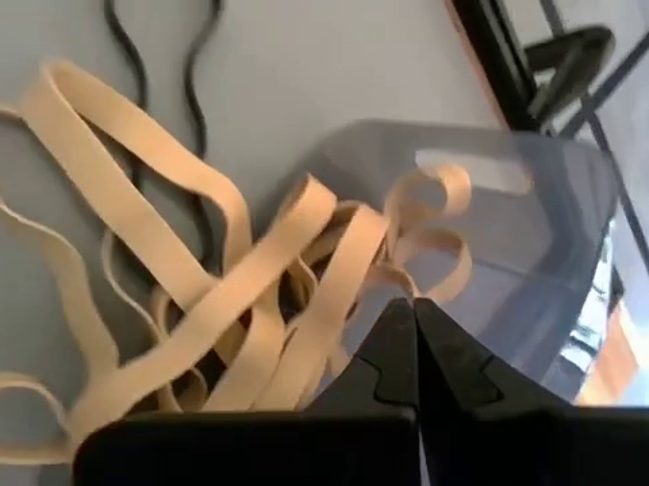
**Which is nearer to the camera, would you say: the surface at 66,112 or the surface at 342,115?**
The surface at 66,112.

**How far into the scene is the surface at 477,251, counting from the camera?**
218 mm.

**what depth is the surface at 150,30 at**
200 mm.

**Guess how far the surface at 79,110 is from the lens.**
182 mm.

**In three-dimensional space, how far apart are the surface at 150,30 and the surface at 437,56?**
164 mm.

